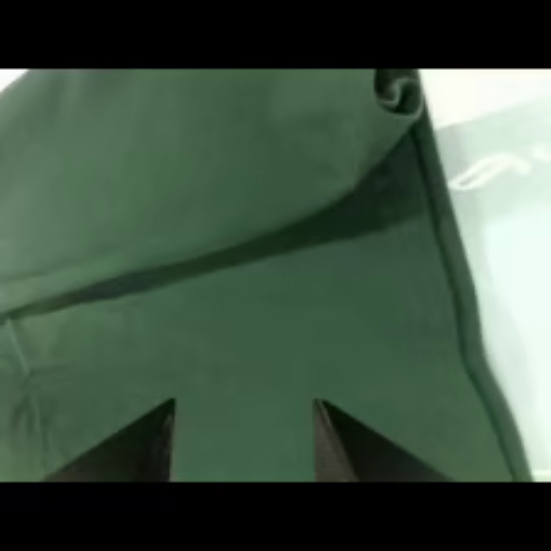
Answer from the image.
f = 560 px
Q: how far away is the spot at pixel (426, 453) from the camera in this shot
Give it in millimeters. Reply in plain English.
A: 243 millimetres, roughly.
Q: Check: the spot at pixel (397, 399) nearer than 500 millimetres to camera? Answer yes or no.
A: yes
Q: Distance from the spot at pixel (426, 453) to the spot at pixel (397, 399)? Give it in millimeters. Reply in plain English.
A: It comes to 26 millimetres.
